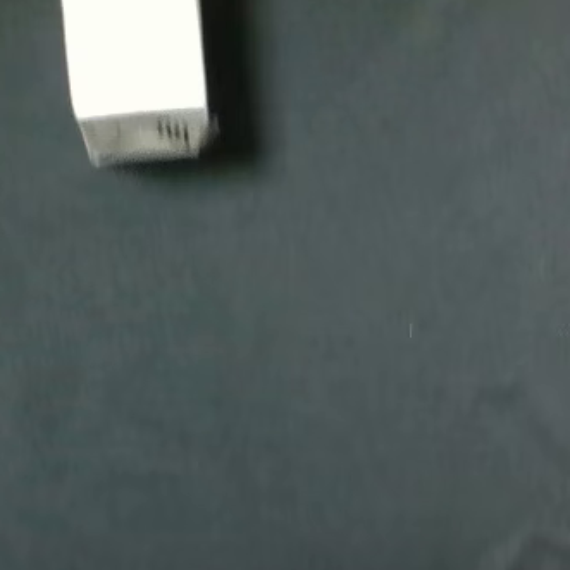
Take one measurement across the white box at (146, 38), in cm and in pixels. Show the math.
Real size ~ 4.2 cm
Endpoints: (65, 47), (201, 33)
Size in pixels = sqrt((201 - 65)**2 + (47 - 33)**2) = 137 px
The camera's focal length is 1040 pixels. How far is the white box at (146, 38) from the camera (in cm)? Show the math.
Distance from the camera = focal length * real size / size in pixels = 1040 * 4.2 / 137 = 31.9 cm
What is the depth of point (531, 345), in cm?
38.6
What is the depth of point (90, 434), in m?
0.376
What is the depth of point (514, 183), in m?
0.393
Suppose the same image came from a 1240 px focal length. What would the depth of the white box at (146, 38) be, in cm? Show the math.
Distance from the camera = focal length * real size / size in pixels = 1240 * 4.2 / 137 = 38.0 cm
